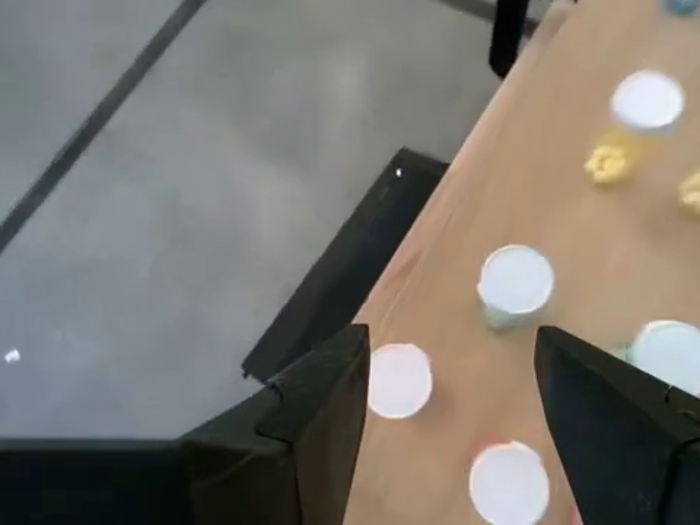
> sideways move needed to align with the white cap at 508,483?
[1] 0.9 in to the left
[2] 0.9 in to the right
2
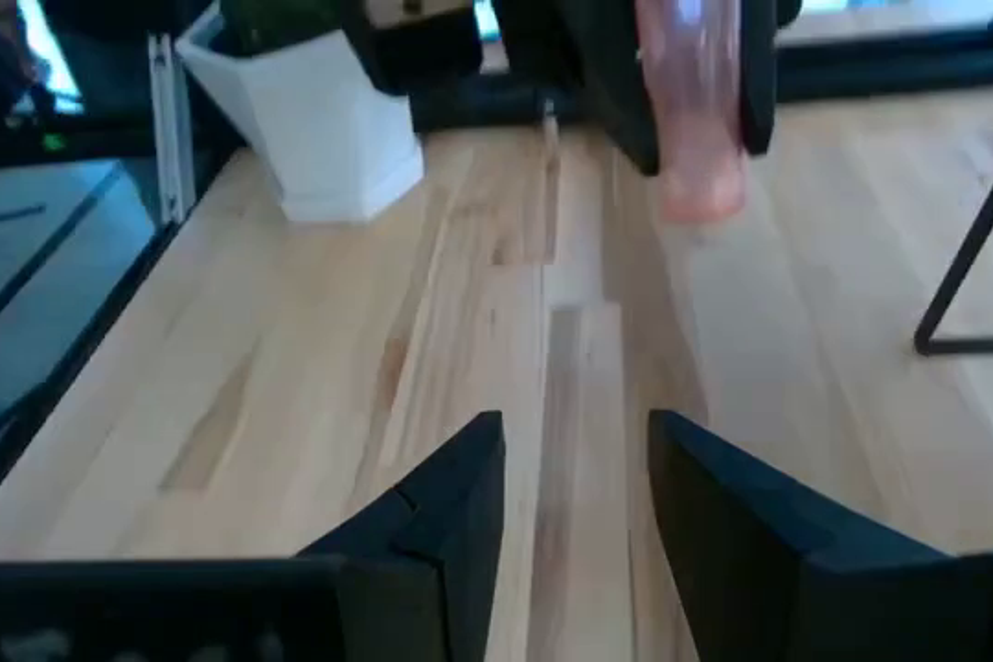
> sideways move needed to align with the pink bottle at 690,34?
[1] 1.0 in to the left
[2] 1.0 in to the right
2
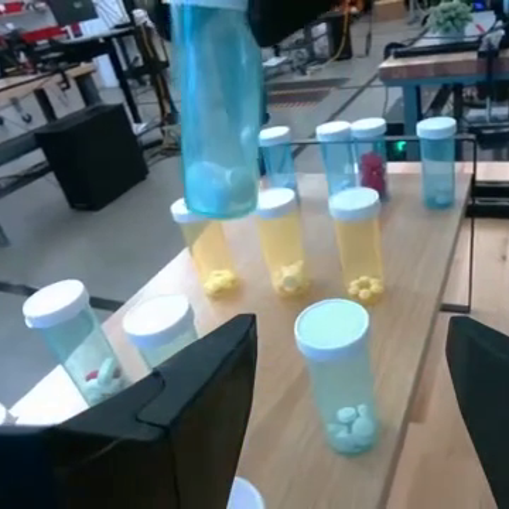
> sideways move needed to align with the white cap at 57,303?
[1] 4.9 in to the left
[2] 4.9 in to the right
1
